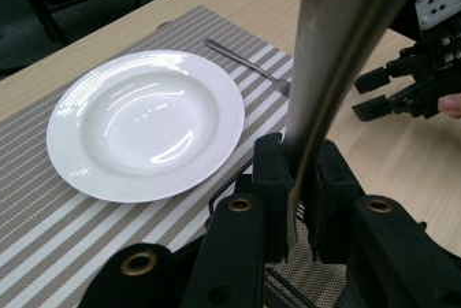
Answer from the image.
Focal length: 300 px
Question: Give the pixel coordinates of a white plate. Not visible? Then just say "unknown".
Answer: (x=145, y=125)

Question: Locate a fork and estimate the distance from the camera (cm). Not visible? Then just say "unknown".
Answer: (x=248, y=65), 42.6 centimetres

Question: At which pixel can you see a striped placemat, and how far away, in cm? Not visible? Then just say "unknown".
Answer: (x=40, y=212), 29.6 centimetres

